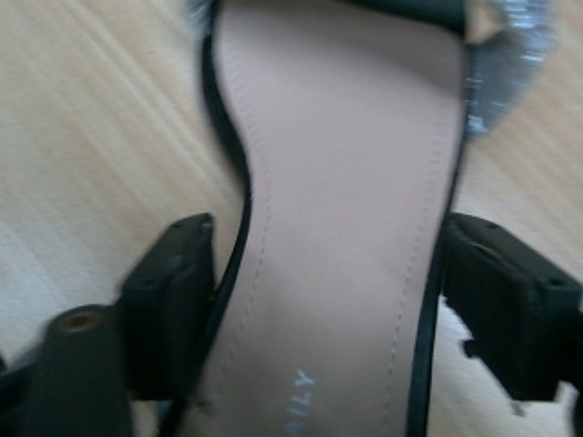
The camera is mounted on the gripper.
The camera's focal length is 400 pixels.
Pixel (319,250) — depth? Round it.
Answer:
Roughly 11 cm
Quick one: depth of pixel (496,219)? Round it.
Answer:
Roughly 12 cm
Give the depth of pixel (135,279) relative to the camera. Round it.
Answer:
Roughly 7 cm
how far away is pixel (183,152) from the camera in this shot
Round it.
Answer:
Roughly 13 cm
